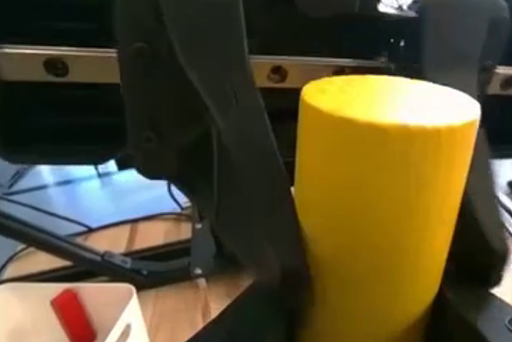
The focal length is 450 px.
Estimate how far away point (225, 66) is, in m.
0.103
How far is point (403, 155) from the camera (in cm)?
6.7
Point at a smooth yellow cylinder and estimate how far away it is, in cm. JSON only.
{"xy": [387, 126], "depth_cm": 6.5}
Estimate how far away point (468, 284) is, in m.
0.089
